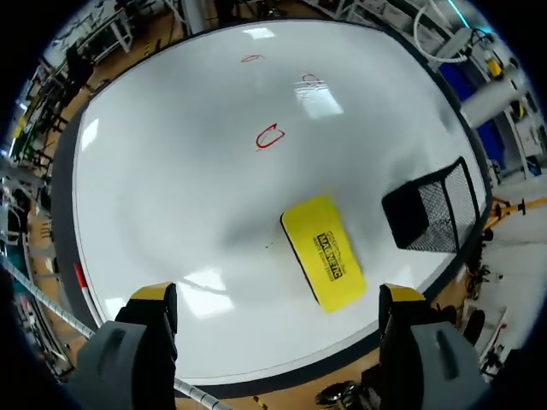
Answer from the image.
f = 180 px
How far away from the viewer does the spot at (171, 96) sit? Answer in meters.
0.190m.
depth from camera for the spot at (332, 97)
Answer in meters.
0.209m.
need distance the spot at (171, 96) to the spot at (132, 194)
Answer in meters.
0.150m.
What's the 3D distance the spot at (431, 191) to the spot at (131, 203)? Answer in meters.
0.380m.
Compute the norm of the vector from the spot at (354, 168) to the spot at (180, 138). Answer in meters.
0.212m.
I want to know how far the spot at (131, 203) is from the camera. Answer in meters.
0.170m.
